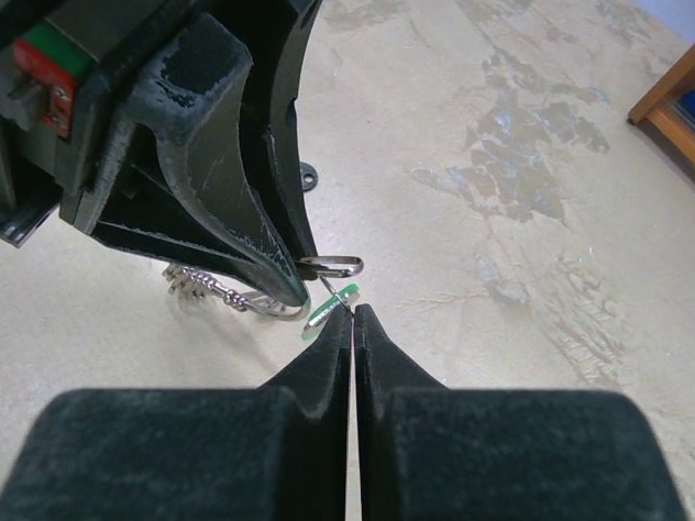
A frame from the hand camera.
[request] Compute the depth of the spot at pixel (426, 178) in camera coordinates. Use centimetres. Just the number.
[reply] 31.2
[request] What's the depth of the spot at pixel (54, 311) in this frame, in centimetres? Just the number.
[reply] 24.6
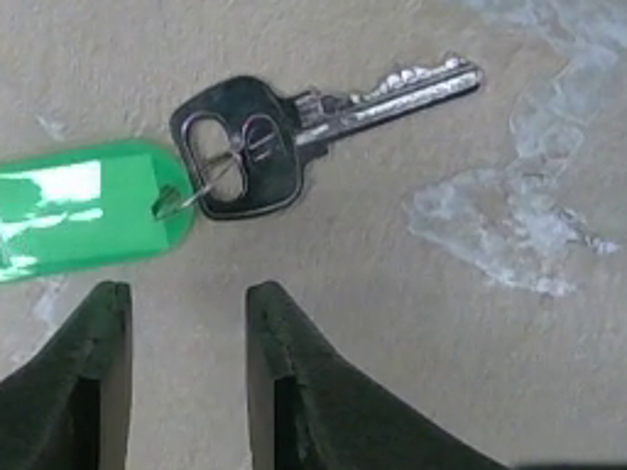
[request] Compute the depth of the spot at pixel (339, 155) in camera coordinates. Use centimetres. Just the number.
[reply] 16.9
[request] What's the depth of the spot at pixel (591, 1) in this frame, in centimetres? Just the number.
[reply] 16.2
